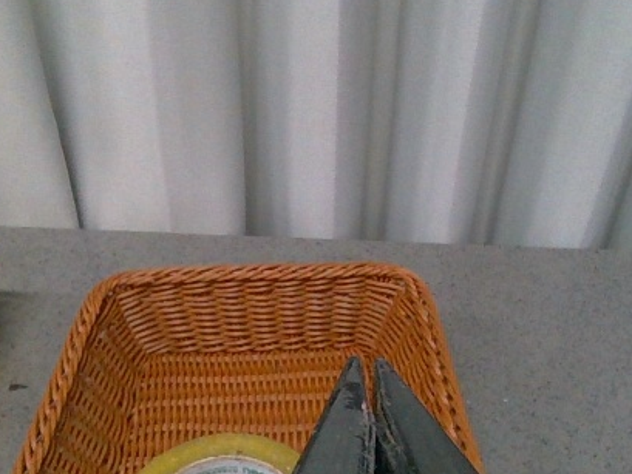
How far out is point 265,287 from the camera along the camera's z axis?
455mm

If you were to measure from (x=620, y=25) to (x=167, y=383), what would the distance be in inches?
17.80

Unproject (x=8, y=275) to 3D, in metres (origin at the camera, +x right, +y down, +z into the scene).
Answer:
(-0.283, 0.036, 0.557)

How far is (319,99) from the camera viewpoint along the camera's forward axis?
1.768 ft

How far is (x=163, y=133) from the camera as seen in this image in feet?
1.79

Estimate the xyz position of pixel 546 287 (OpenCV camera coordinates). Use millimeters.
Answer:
(208, 46, 559)

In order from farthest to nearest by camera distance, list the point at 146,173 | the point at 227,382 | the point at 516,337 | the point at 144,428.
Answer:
the point at 146,173, the point at 516,337, the point at 227,382, the point at 144,428

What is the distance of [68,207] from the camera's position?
1.988 ft

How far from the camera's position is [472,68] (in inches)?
20.64

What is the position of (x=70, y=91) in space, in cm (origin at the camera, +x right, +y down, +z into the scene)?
(-22.0, -13.0, 54.4)

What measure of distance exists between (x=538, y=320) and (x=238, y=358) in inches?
9.95

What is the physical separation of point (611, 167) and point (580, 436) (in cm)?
27.2

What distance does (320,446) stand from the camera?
0.08 meters

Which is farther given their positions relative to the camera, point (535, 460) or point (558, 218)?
point (558, 218)

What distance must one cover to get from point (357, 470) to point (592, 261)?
1.924ft

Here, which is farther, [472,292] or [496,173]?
[496,173]

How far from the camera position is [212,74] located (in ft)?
1.72

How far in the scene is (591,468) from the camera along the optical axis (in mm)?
395

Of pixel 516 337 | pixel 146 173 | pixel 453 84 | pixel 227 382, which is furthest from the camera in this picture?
pixel 146 173

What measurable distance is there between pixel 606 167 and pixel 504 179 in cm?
9.2

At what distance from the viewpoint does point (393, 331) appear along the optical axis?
1.459 ft

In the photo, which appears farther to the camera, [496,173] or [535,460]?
[496,173]

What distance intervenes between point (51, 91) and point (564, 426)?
0.50 metres
